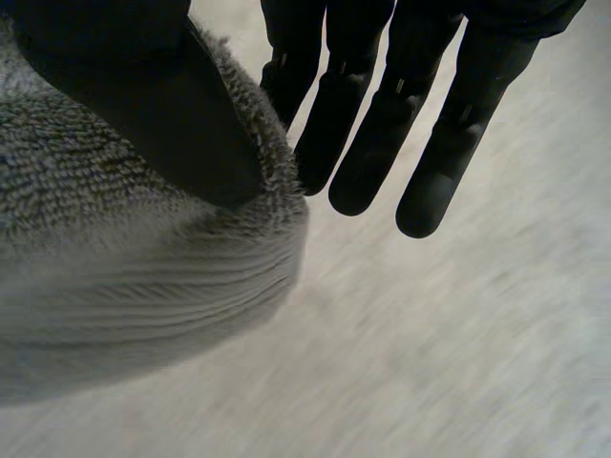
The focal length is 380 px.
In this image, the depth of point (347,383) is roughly 527 mm.
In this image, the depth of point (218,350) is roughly 500 mm.
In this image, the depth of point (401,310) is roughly 579 mm.
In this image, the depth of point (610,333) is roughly 656 mm.
